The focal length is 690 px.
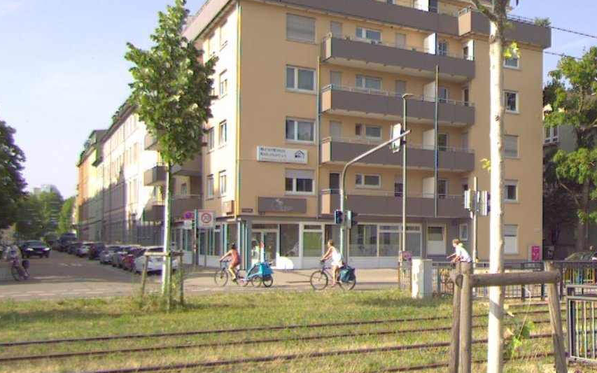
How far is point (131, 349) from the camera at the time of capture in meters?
9.81

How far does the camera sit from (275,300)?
1566cm

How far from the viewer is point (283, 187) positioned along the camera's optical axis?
127ft

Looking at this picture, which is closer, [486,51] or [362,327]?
[486,51]

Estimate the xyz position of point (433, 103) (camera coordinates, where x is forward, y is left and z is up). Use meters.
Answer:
(40.56, -8.00, 4.73)

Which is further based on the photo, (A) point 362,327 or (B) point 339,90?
(B) point 339,90

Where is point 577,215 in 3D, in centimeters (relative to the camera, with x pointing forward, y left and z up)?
(4241, -1798, -173)

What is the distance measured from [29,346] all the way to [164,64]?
23.3ft

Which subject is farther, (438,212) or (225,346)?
(438,212)

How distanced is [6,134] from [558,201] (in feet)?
165

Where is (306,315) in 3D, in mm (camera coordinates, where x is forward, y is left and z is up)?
(13409, -174, -2390)

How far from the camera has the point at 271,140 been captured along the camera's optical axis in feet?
127

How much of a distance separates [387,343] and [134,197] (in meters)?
63.1

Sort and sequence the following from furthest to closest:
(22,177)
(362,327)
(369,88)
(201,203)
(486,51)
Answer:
(22,177), (201,203), (369,88), (362,327), (486,51)

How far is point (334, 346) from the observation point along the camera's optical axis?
955 cm

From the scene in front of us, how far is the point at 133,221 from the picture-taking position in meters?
69.8

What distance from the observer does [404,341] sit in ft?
32.3

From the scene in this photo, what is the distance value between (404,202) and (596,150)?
12.4 m

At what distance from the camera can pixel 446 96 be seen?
4279 centimetres

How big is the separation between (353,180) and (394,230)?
398cm

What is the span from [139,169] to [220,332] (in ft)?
192

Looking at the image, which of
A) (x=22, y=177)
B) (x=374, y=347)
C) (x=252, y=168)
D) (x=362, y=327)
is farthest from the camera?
(x=22, y=177)

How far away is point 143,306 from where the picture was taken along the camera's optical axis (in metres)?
14.7
